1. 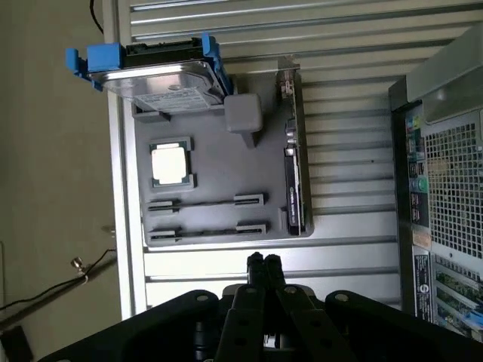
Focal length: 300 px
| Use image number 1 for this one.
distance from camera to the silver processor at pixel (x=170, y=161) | 14 in. |
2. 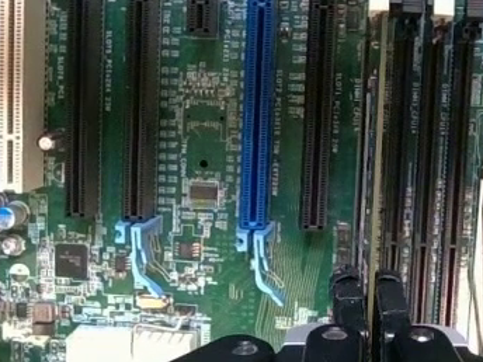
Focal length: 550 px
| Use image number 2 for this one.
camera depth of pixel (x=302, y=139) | 8 in. |
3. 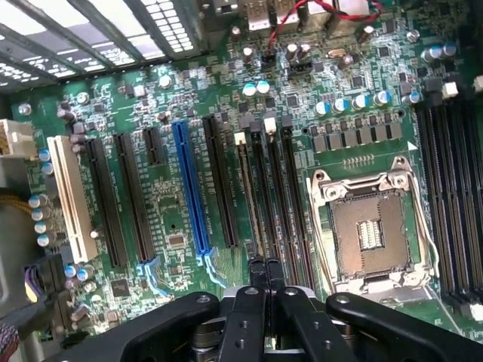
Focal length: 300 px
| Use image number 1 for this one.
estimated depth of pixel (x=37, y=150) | 51 in. |
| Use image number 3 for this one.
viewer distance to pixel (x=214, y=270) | 8 in. |
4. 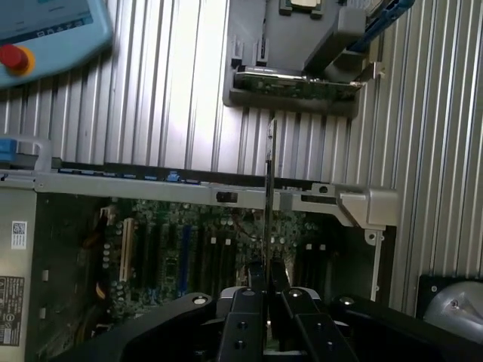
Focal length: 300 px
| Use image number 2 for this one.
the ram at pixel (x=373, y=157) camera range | 7 in. |
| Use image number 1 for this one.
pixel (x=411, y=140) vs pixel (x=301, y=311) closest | Pixel (x=301, y=311). |
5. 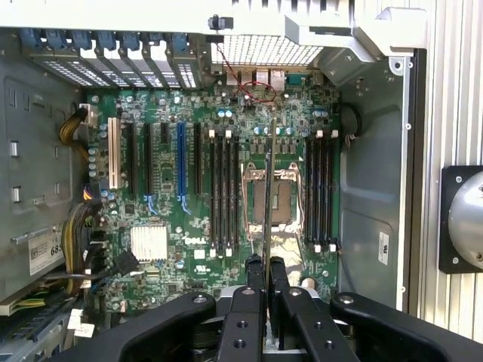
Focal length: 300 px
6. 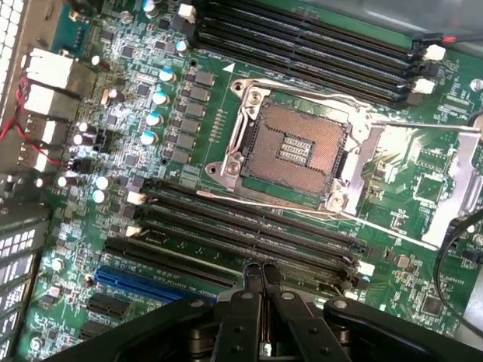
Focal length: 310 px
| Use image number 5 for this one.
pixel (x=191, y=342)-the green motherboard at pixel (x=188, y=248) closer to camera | Pixel (x=191, y=342). |
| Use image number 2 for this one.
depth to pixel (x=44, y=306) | 8 in. |
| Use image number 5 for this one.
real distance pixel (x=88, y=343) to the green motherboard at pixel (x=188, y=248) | 12 in. |
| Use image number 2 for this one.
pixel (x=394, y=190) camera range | 7 in. |
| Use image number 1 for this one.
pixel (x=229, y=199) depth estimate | 15 in. |
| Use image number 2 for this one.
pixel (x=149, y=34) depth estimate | 7 in. |
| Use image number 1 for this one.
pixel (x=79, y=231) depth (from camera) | 50 in. |
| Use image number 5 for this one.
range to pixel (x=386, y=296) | 11 in. |
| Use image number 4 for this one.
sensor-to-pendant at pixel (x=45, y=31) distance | 15 in. |
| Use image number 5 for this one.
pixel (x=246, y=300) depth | 4 in. |
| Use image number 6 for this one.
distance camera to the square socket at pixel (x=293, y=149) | 8 in. |
